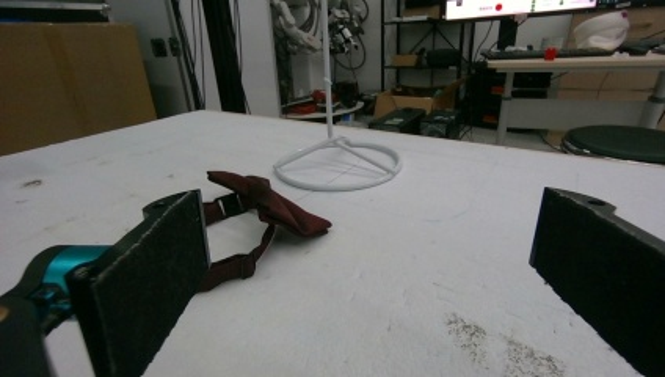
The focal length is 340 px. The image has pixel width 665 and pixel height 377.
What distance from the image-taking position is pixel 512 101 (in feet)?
5.568

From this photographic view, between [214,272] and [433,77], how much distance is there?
3.450m

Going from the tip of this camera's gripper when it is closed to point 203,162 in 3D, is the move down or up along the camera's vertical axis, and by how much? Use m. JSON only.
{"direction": "up", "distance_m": 0.037}

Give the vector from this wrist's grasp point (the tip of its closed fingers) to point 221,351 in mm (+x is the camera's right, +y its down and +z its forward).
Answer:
(-61, 71, 49)

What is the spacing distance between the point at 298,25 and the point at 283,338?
3.046 meters

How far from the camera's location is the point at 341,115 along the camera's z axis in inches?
128.25

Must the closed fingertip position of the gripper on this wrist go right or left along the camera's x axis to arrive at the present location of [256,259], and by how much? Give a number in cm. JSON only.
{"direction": "left", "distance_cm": 5.7}

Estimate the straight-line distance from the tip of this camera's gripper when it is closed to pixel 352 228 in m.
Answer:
0.146

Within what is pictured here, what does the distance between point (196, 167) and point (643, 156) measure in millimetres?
1074

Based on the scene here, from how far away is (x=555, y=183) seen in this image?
304 mm

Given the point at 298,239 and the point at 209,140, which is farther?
the point at 209,140

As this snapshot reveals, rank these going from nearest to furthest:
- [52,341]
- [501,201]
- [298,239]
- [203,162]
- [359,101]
[52,341] → [298,239] → [501,201] → [203,162] → [359,101]

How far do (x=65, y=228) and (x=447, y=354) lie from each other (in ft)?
0.995

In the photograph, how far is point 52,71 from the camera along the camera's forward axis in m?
1.560

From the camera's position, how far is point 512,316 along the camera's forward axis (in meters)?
0.169

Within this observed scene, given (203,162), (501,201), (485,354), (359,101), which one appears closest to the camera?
(485,354)

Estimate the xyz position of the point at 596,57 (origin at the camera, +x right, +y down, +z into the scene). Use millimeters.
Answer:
(1017, -502, 1299)

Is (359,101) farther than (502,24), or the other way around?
(359,101)

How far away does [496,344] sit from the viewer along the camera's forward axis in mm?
155

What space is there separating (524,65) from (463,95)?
1806mm

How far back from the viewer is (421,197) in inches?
11.66

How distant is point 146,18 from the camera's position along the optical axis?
1.984 meters

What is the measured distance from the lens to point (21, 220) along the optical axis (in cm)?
29.8

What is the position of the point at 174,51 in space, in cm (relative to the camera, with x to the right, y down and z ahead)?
(-92.5, -80.5, 199.5)

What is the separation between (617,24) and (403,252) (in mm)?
1786

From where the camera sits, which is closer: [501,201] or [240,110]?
[501,201]

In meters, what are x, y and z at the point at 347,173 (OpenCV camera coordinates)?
(0.016, -0.015, 0.355)
